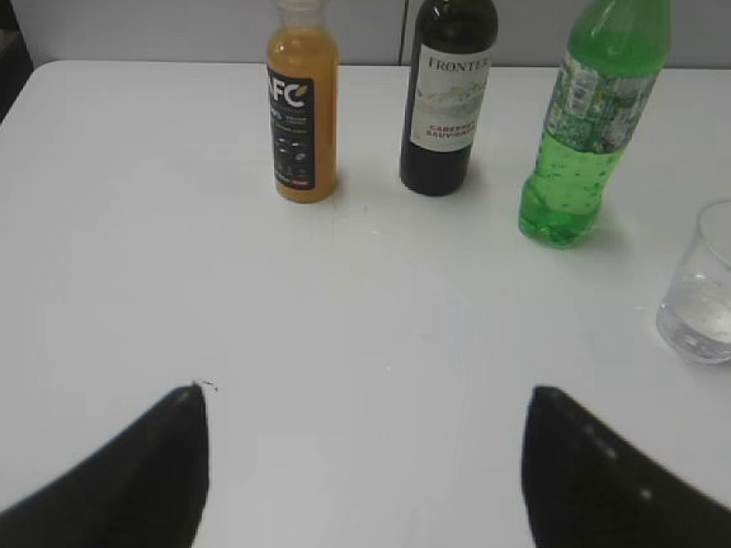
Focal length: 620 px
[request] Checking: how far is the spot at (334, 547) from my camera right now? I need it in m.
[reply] I'd estimate 0.341 metres.
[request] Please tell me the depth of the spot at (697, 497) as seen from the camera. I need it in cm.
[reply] It's roughly 8.2 centimetres from the lens.
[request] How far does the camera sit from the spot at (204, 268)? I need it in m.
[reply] Estimated at 0.470 metres.
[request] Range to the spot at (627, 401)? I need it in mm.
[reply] 421 millimetres.
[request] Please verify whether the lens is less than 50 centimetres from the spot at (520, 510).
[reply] yes
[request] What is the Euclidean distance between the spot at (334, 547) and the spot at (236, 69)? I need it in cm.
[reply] It comes to 50.4 centimetres.
